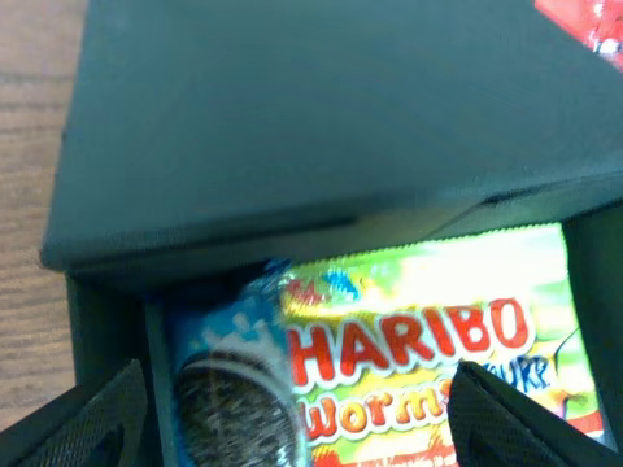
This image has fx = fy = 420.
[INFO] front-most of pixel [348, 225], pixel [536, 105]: Pixel [348, 225].
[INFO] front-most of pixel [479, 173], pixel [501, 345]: Pixel [479, 173].
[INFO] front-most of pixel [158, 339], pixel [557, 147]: Pixel [557, 147].
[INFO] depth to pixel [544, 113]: 14 cm.
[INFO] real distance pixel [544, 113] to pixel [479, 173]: 4 cm.
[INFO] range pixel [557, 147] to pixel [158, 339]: 16 cm.
